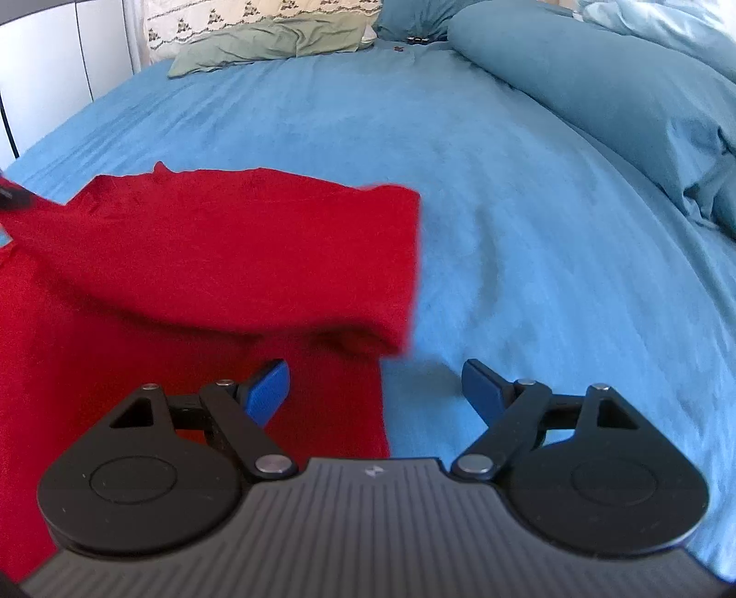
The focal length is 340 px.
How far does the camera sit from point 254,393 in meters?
0.096

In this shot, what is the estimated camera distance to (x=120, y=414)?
0.218ft

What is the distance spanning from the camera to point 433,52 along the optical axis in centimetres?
69.1

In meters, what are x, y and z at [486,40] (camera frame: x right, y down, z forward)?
(0.234, -0.515, 0.535)

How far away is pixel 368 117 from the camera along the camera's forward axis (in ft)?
1.095

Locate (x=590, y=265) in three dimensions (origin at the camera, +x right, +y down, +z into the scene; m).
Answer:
(0.138, -0.017, 0.185)

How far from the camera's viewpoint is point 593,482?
4.6cm

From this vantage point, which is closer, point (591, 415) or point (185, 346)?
point (591, 415)

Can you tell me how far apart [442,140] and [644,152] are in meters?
0.230

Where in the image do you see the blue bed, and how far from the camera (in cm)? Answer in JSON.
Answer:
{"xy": [505, 220], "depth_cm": 21.6}

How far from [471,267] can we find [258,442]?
156 millimetres

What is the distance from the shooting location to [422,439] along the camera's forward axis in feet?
0.424

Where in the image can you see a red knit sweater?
(221,248)

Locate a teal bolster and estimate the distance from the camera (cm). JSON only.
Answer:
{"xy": [576, 77], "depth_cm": 32.8}

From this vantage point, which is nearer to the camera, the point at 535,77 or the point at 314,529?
the point at 314,529

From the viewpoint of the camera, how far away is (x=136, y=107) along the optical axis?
0.504m

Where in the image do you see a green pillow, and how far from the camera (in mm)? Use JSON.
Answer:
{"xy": [272, 47], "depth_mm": 708}

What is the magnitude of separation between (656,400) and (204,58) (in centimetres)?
109.4

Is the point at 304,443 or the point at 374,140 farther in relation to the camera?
the point at 374,140

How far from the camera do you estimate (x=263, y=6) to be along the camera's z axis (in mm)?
881

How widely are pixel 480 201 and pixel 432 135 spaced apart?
0.381ft
